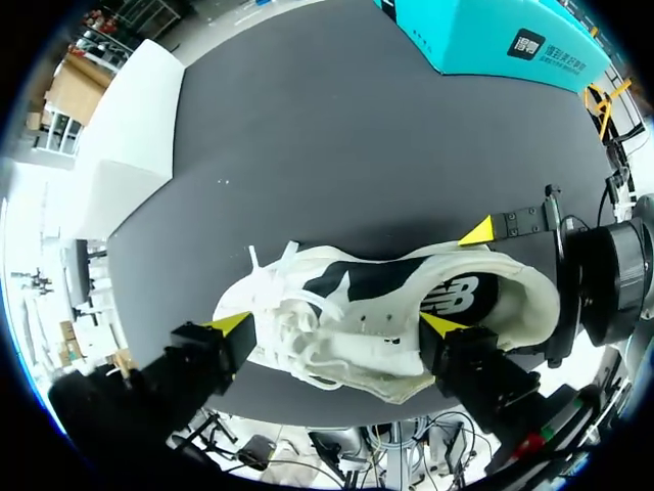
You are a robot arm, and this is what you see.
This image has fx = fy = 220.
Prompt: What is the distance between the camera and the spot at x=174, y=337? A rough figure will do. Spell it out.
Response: Six centimetres

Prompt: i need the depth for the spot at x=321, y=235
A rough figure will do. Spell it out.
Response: Twenty-one centimetres

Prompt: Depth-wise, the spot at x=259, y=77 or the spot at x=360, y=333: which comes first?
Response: The spot at x=360, y=333

